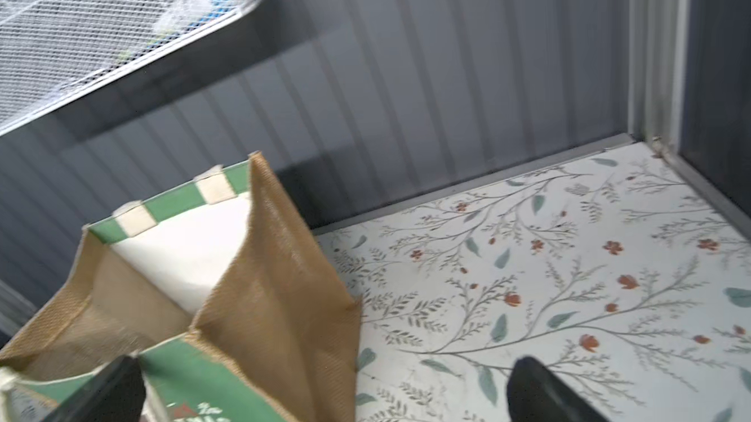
jaw tips to the canvas bag at (238,371) forward along the approach axis: 4.4 in
lateral correction for the canvas bag at (238,371): left
